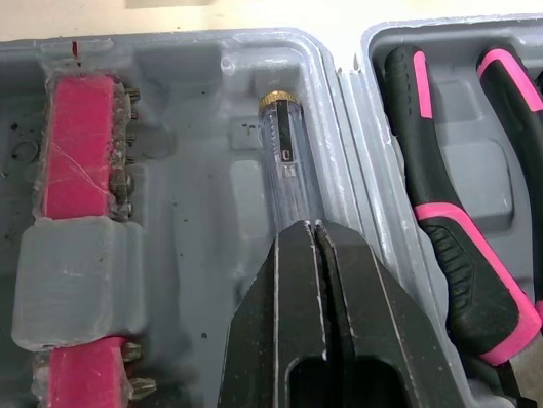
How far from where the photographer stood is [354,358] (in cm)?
5.6

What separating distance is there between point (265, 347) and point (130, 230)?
0.060 metres

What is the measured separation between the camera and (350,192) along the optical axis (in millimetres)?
107

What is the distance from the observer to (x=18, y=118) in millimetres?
121

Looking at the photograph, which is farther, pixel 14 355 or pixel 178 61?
pixel 178 61

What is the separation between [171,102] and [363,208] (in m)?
0.066

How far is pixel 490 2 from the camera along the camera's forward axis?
0.518 ft

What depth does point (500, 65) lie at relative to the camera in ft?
0.424

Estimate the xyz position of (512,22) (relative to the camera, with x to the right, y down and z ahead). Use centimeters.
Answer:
(8.0, -6.0, 13.2)

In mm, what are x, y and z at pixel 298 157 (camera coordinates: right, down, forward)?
(7, -13, 115)

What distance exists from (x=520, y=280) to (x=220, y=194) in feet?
0.295

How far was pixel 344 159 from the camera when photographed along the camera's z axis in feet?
0.364

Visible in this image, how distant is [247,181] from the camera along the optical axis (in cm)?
11.5

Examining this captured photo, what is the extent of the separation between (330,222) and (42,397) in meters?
0.075

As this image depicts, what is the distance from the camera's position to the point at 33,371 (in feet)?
0.307

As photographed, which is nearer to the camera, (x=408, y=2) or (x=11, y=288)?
(x=11, y=288)

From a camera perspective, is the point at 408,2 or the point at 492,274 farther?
the point at 408,2
